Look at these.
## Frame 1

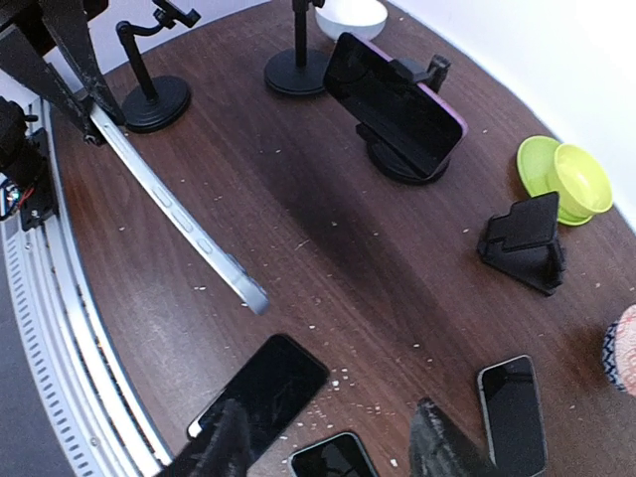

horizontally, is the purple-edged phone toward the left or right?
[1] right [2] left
1
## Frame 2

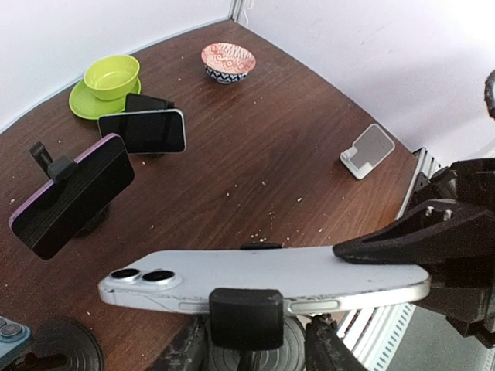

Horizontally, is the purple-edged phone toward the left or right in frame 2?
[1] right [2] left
2
